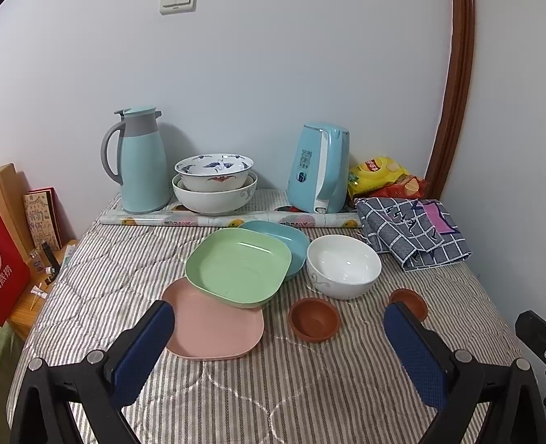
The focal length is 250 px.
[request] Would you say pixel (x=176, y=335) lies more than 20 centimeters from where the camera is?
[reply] Yes
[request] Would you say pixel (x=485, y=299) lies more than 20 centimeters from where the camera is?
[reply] Yes
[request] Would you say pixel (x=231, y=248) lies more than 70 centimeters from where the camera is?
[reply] No
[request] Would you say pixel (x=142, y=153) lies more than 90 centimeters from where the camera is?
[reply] No
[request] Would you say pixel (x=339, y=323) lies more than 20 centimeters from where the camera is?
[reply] Yes
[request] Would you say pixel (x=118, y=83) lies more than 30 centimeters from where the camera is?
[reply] Yes
